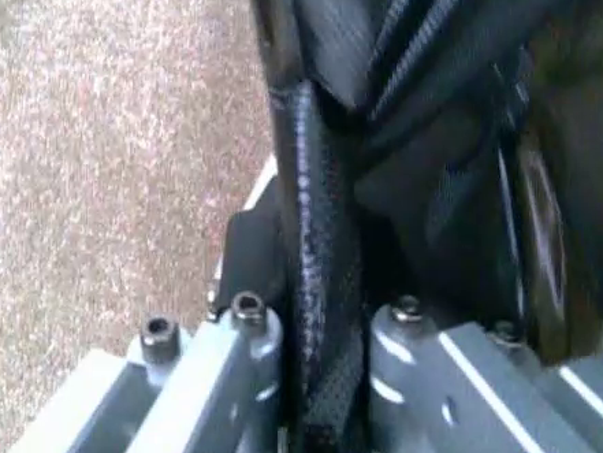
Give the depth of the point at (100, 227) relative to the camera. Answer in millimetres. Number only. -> 308
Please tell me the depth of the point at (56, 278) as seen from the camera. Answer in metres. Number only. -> 0.292
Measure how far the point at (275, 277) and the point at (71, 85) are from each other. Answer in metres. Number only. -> 0.291
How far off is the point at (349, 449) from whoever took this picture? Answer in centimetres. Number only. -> 9.4
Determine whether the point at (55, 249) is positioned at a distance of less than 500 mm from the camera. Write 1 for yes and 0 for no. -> 1
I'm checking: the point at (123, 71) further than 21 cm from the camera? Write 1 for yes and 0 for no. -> 1
